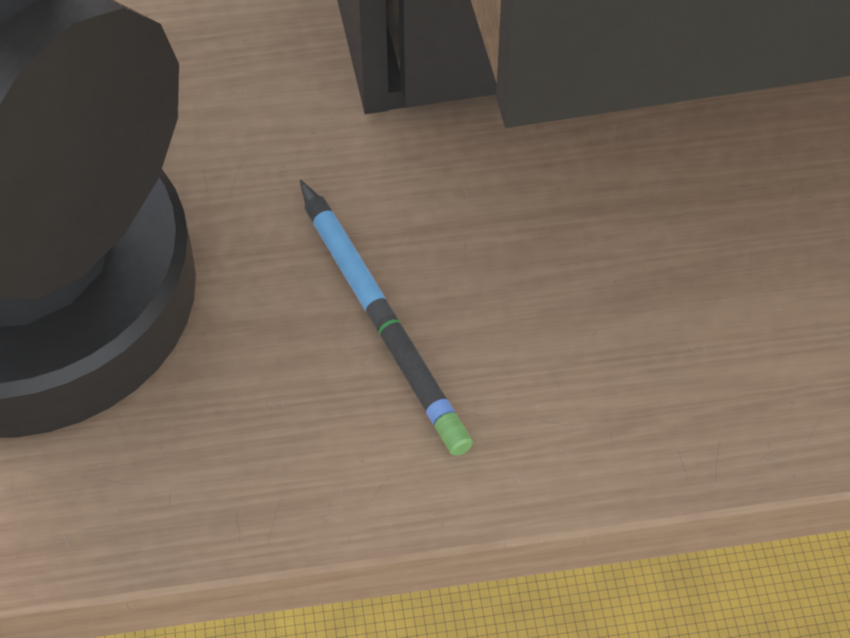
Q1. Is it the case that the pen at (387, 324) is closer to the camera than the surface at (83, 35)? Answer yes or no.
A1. No

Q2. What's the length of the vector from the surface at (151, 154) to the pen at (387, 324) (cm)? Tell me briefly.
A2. About 11.7 cm.

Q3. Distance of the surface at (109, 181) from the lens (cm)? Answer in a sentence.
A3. It's about 53.0 cm away.

